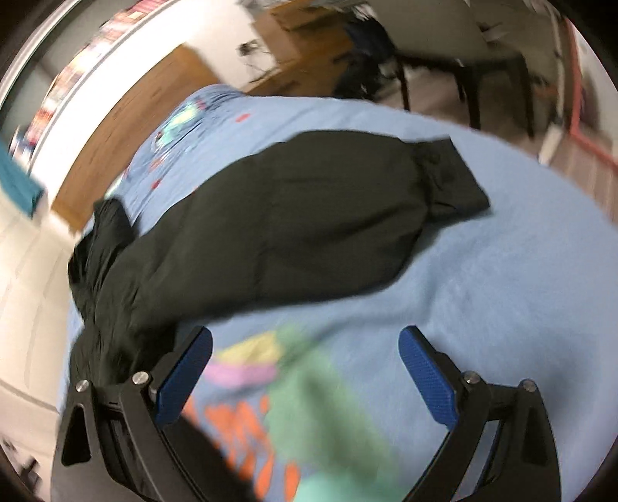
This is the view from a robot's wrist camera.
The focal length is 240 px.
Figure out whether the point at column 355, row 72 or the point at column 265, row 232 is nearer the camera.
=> The point at column 265, row 232.
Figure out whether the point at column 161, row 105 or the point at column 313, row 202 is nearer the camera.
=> The point at column 313, row 202.
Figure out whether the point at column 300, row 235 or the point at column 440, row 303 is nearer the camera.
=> The point at column 440, row 303.
